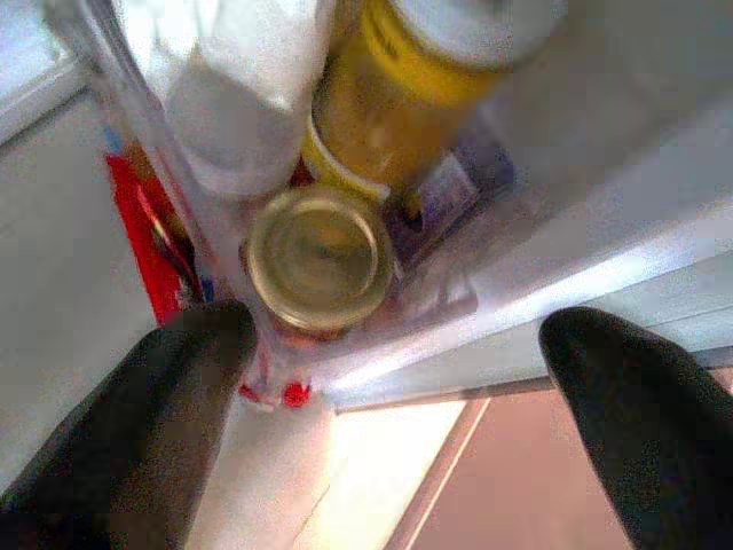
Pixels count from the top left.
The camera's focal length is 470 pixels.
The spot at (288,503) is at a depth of 65.8 cm.
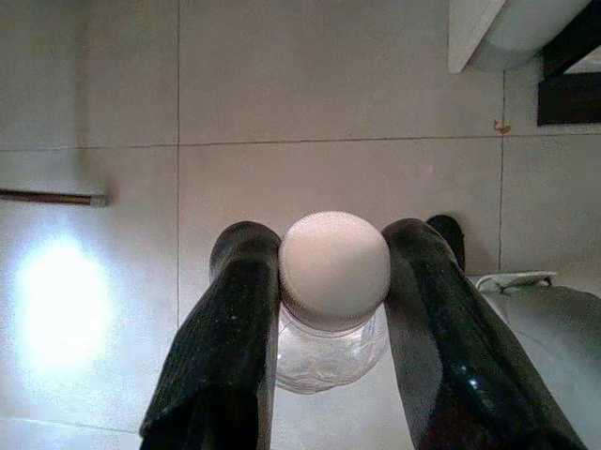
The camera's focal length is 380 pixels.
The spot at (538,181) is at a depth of 58.8 cm.
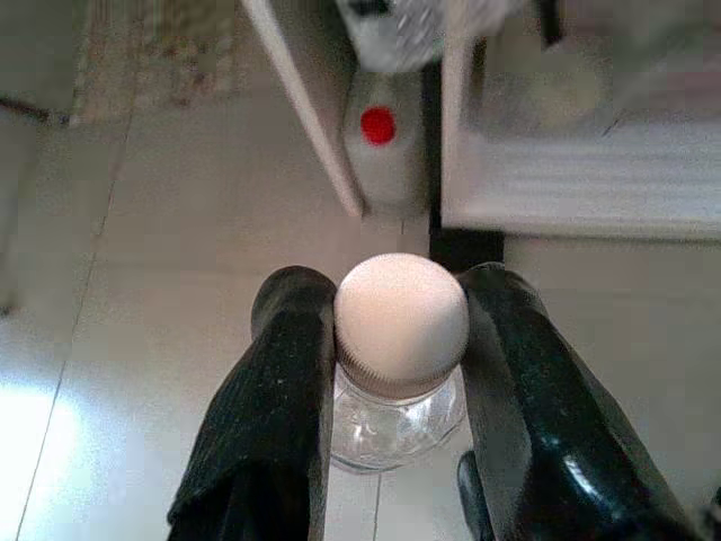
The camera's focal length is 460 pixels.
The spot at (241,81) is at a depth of 86.3 cm.
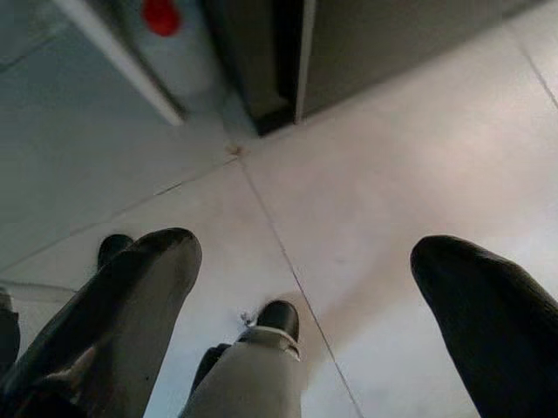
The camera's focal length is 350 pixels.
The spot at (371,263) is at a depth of 60.5 cm.
